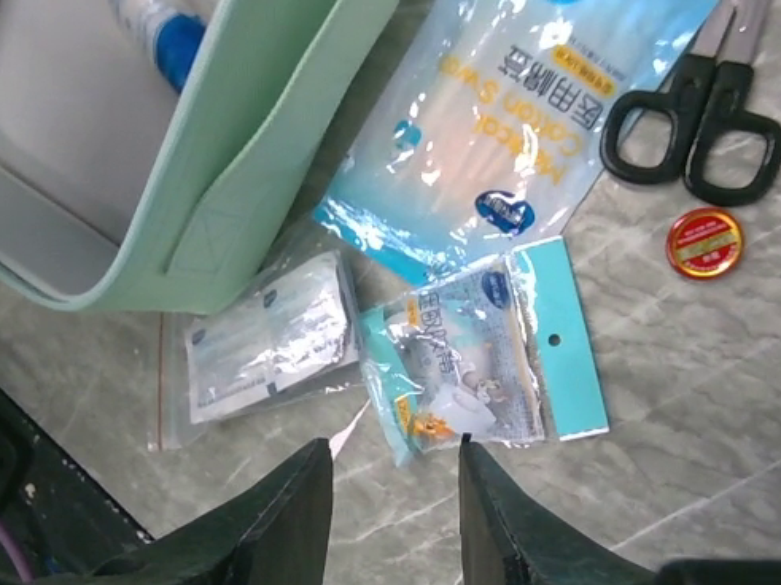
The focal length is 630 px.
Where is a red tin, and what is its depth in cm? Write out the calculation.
Position in the image: (703, 244)
Edges: (705, 209), (705, 278)
Apparent size = 278 - 209 = 69 px
Actual size ≈ 2.5 cm
Distance = focal length · actual size / apparent size = 630 · 2.5 / 69 = 22.8 cm
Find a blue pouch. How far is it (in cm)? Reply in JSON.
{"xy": [516, 127], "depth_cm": 23.9}
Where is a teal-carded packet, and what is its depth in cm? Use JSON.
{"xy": [487, 360], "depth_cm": 25.0}
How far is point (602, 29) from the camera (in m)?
0.23
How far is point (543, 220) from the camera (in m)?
0.25
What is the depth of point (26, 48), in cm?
32.7
